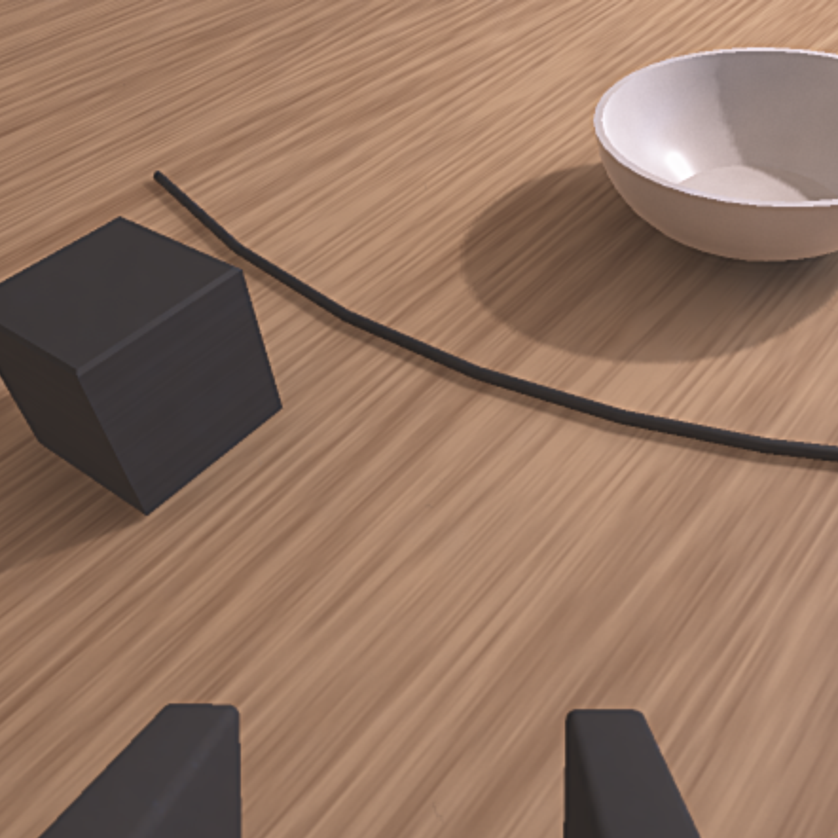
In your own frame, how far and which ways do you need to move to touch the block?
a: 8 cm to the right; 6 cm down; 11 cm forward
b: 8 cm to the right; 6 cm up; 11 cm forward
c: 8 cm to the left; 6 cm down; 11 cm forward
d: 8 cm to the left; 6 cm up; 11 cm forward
d
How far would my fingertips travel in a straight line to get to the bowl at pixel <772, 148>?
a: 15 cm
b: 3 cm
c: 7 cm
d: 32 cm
d
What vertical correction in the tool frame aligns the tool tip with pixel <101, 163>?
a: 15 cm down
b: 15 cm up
b
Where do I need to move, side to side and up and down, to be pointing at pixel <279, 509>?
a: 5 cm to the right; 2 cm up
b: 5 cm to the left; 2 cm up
b
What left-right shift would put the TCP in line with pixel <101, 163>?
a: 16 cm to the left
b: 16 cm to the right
a
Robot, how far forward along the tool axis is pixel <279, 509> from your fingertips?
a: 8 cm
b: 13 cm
b
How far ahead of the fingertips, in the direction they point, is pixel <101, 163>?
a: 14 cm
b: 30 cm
b
